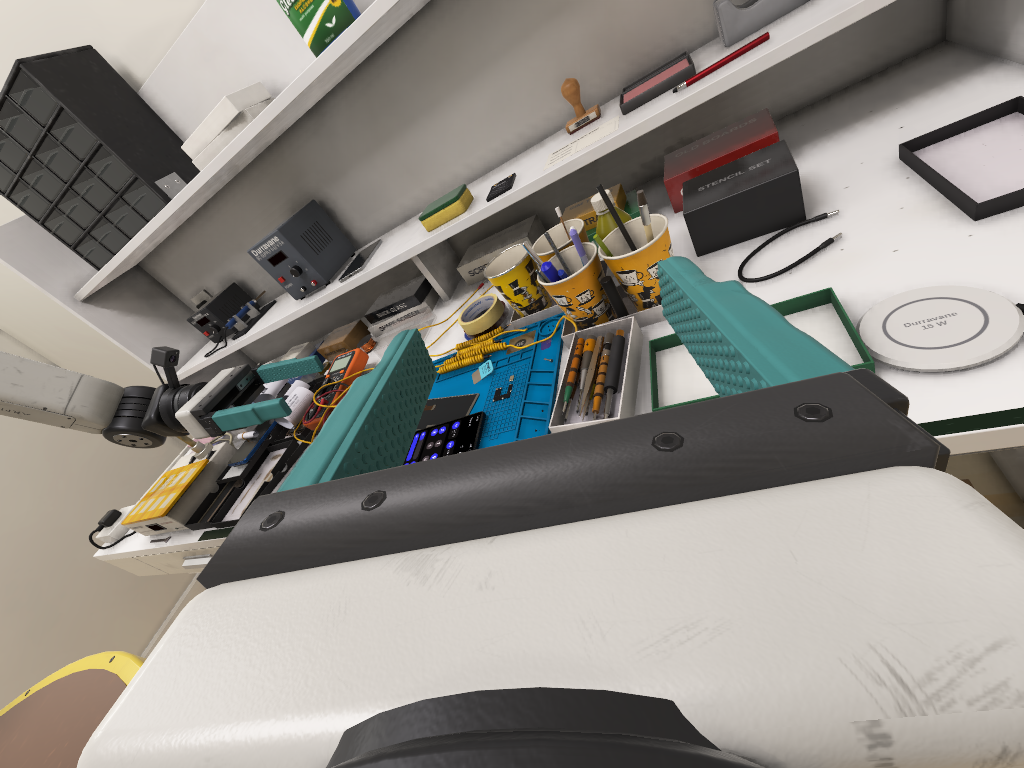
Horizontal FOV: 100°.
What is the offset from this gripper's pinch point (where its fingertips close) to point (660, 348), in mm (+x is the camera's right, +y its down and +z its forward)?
(165, -16, 330)

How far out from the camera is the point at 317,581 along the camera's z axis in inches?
2.47

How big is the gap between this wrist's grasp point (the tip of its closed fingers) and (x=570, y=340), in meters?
0.432

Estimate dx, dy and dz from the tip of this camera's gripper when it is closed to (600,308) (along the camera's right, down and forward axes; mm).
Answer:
(106, -74, 393)

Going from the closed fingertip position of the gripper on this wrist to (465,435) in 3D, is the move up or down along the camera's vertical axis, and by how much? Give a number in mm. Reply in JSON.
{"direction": "down", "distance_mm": 96}

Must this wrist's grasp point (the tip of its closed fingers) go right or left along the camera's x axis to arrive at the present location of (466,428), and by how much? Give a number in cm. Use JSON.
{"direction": "left", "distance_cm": 7.4}

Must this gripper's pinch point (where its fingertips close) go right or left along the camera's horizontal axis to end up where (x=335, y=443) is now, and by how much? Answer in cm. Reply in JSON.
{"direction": "left", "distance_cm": 6.0}

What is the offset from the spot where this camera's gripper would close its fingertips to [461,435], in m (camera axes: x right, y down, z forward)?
(-0.080, 0.096, 0.407)

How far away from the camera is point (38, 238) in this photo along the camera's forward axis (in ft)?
3.736

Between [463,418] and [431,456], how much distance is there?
68 millimetres

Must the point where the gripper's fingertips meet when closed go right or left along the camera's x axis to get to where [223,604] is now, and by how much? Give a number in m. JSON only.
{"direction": "left", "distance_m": 0.054}

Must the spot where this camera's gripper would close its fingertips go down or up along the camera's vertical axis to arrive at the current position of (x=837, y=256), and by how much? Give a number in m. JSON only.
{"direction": "up", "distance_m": 0.113}

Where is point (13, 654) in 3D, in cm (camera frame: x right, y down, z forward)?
(-184.3, 100.0, 160.4)

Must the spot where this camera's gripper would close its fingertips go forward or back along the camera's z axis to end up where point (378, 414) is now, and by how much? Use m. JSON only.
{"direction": "back", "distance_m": 0.048}

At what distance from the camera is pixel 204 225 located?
116.5 centimetres

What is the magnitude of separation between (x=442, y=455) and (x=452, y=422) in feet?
0.187

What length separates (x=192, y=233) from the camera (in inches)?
46.93

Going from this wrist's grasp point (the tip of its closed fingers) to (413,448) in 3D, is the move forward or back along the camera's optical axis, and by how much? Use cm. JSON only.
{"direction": "forward", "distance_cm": 44.7}

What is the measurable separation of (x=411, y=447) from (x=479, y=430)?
0.122 metres

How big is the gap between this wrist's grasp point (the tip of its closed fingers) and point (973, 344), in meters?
0.369
